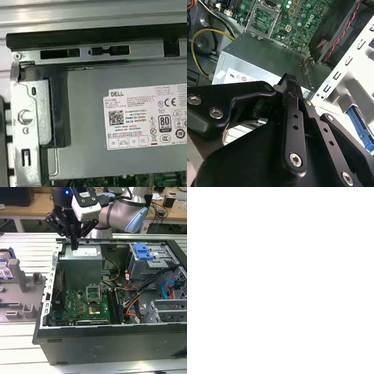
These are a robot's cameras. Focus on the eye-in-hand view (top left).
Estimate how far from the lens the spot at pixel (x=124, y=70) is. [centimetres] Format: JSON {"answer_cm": 22.1}
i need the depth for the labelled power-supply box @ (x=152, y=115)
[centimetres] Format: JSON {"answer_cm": 21.8}
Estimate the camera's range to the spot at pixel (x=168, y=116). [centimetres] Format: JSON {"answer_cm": 21.7}
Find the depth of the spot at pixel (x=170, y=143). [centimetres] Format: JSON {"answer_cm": 21.5}
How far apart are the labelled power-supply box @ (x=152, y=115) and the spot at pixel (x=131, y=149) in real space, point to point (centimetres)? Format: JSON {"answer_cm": 2.9}
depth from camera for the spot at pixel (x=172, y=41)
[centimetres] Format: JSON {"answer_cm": 21.3}
